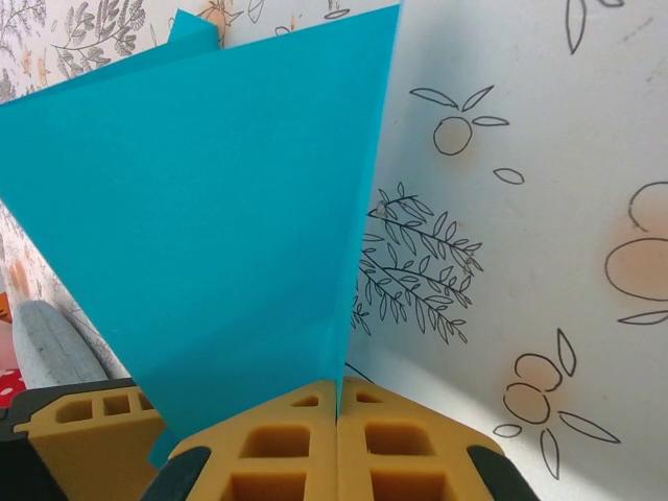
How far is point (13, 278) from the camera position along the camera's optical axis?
16.96 inches

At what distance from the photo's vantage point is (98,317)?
101 mm

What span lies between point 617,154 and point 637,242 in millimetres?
15

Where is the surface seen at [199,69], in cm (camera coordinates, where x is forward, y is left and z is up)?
(8.5, 2.8, 3.8)

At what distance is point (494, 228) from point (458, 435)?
0.135 feet

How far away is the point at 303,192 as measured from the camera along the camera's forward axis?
0.094 metres

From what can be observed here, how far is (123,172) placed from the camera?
3.55 inches

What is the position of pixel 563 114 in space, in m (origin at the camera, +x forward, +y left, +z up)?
(0.072, -0.040, 0.024)

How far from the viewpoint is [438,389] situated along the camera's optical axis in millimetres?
101

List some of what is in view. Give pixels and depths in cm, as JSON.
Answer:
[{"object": "blue paper", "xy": [219, 219], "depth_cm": 9.6}]

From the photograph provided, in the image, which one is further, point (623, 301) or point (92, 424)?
point (92, 424)

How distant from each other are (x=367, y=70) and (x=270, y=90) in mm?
21

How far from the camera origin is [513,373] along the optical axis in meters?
0.088

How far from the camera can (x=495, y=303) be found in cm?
8.7

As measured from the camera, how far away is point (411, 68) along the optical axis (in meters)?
0.089

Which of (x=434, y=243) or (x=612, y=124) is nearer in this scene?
(x=612, y=124)

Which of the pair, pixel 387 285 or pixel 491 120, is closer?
pixel 491 120

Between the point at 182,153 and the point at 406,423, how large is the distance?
0.071 meters
